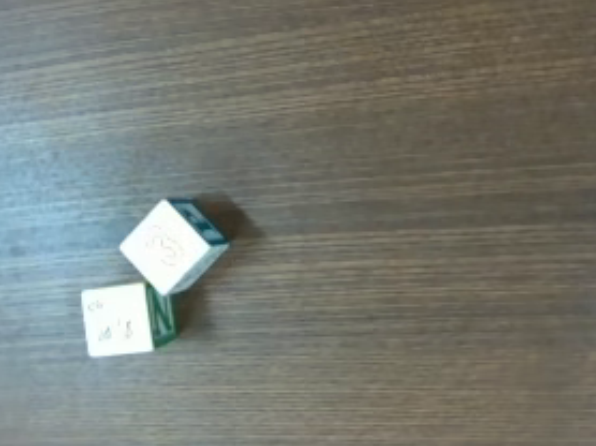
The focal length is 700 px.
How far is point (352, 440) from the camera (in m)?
0.307
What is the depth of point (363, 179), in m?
0.308
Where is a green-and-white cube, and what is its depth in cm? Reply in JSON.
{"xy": [129, 318], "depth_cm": 29.6}
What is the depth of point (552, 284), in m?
0.292
